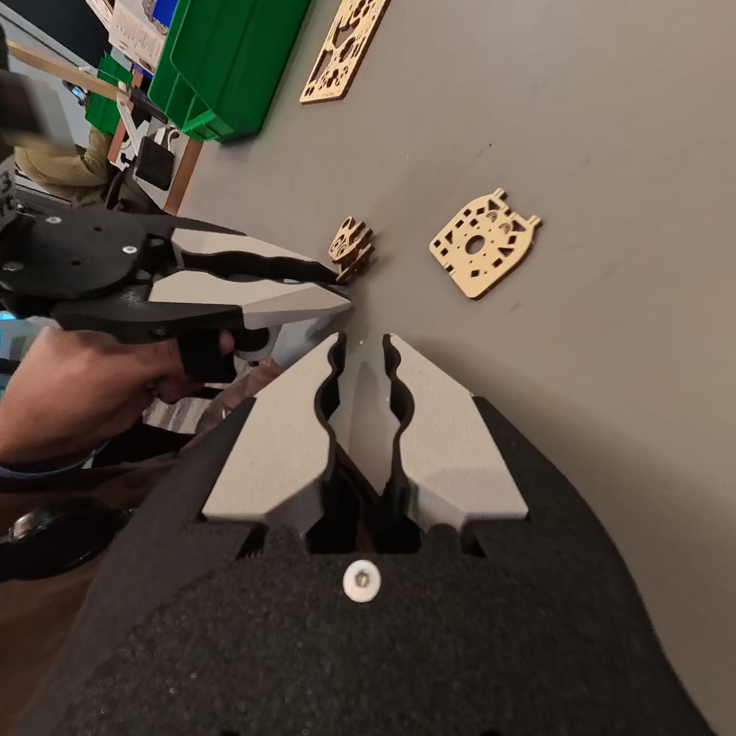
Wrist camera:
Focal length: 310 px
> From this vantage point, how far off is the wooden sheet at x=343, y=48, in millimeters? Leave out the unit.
278
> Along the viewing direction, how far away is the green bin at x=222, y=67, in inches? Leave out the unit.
13.5
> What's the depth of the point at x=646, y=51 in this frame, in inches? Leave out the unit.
4.5
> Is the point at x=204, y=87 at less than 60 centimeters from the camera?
yes
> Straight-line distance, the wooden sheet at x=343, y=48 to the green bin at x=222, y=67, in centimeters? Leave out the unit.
15.9
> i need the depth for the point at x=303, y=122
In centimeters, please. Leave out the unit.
31.3
